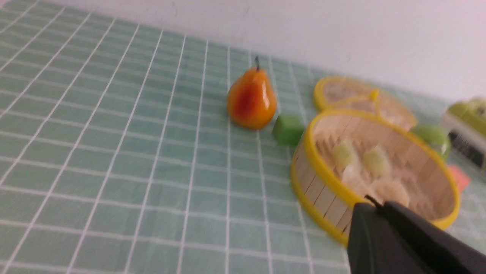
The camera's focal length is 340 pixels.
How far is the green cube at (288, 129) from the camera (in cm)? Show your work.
Actual size ≈ 5.0 cm
Opposite edges: (282, 144), (294, 116)
Size in pixels = √((294 − 282)² + (144 − 116)²) = 30 px
Depth = focal length × actual size / size in pixels = 340 × 5.0 / 30 = 56.7 cm
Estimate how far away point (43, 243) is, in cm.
31.9
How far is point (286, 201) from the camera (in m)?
0.450
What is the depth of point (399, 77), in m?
0.875
